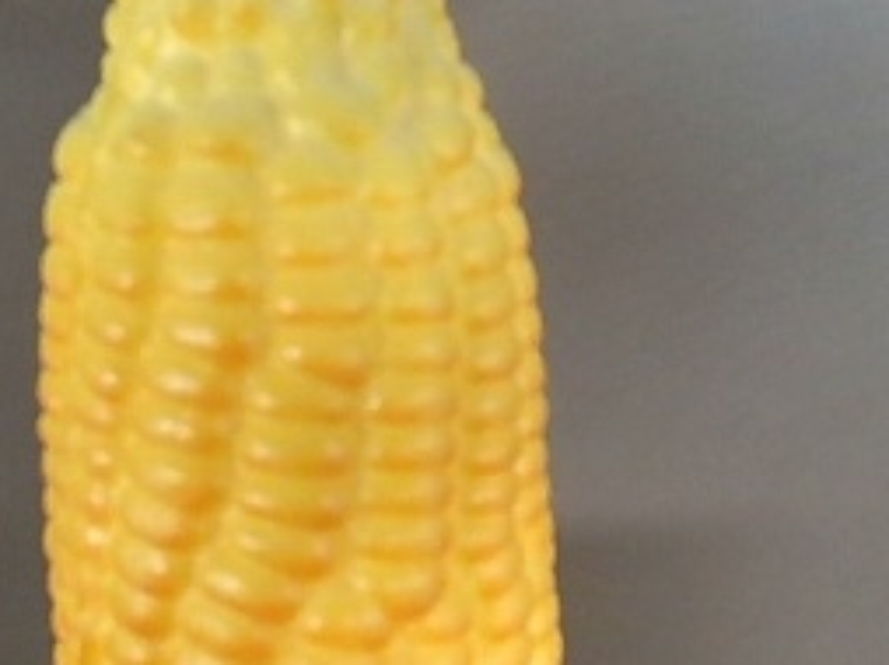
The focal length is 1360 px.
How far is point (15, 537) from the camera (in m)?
0.189
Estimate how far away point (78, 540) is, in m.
0.115
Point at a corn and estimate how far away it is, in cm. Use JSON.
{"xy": [292, 376], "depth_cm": 10.5}
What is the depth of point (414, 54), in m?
0.111
